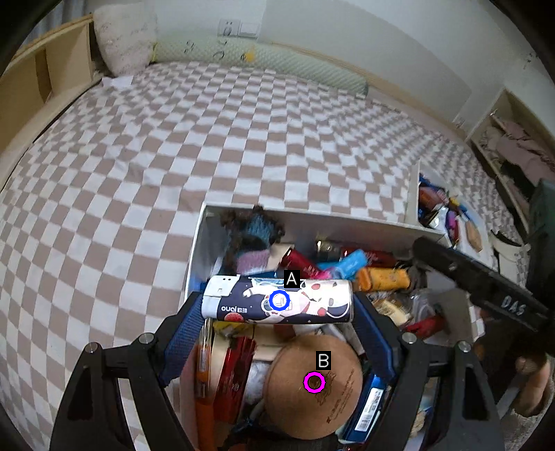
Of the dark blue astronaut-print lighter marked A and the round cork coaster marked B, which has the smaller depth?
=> The dark blue astronaut-print lighter
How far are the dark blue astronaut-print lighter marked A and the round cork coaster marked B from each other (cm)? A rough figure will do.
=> Approx. 9 cm
